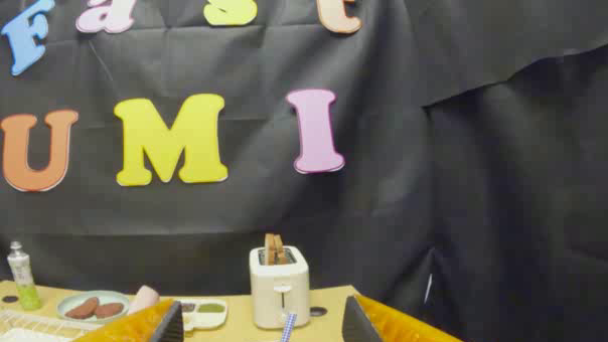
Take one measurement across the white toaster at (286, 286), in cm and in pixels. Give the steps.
Real size ≈ 12.0 cm
Edge pixels: (250, 289), (308, 285)
Apparent size = sqrt((308 - 250)^2 + (289 - 285)^2) = 58 px
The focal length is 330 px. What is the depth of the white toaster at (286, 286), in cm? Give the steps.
Depth = focal length * real size / apparent size = 330 * 12.0 / 58 = 68.3 cm
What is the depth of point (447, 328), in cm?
83.1
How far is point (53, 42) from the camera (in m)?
0.897
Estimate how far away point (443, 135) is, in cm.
94.1
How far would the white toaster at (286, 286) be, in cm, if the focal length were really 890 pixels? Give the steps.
Depth = focal length * real size / apparent size = 890 * 12.0 / 58 = 184.1 cm
